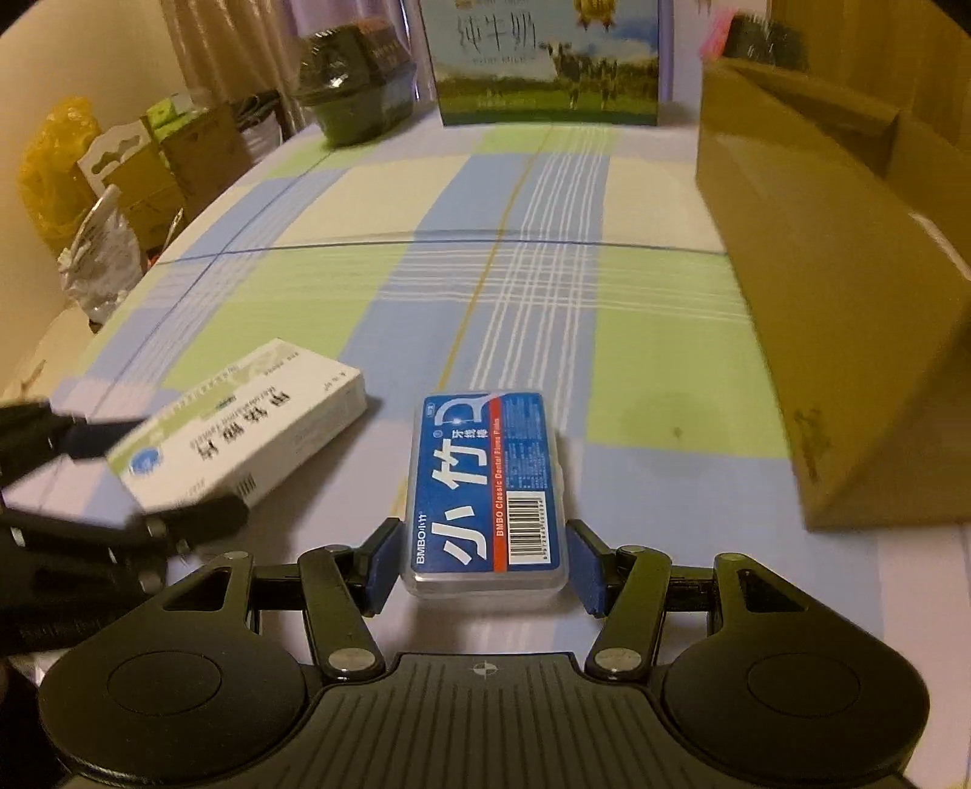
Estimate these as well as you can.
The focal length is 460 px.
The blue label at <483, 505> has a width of 4cm.
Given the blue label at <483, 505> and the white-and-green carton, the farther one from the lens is the white-and-green carton.
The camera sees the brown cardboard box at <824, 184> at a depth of 13cm.
